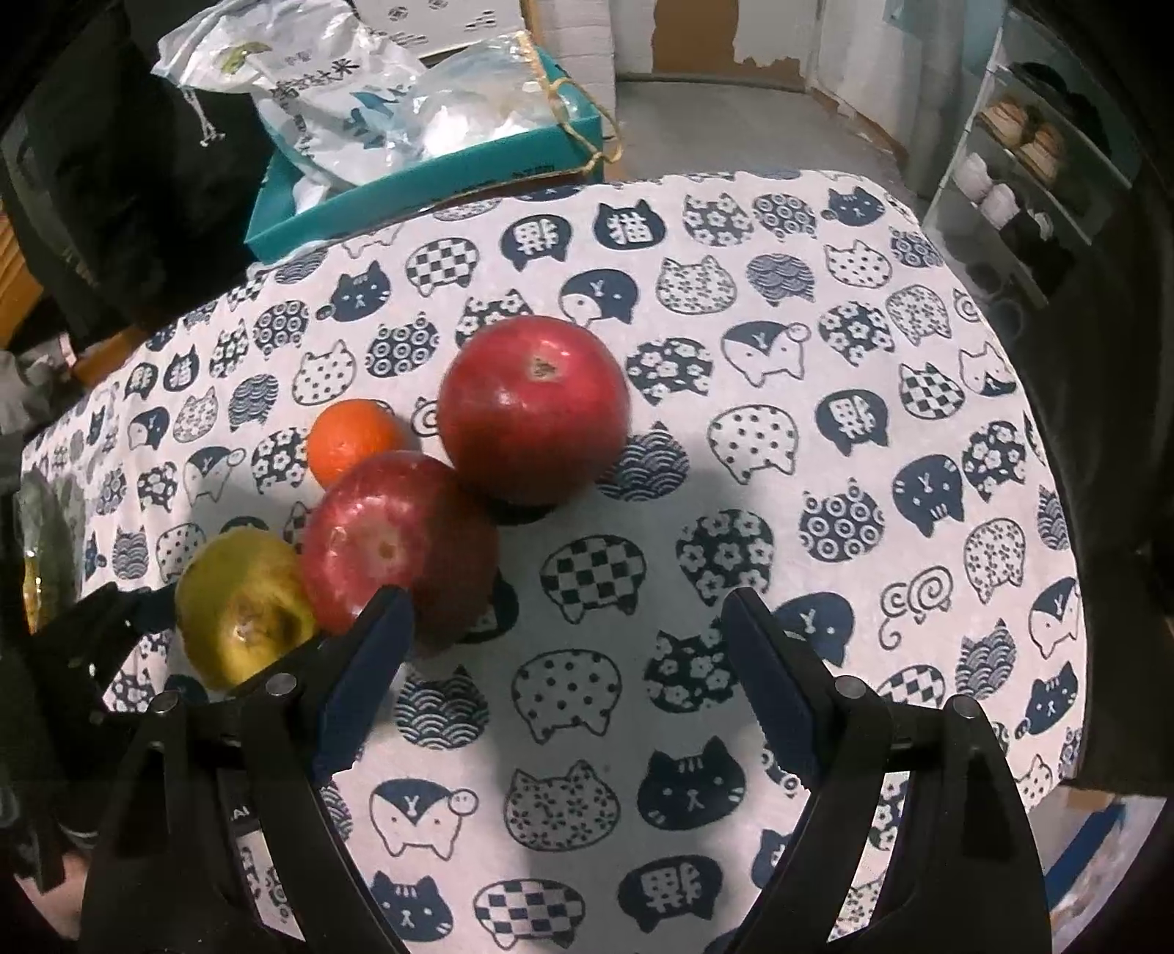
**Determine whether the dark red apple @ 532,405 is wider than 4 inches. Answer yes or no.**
no

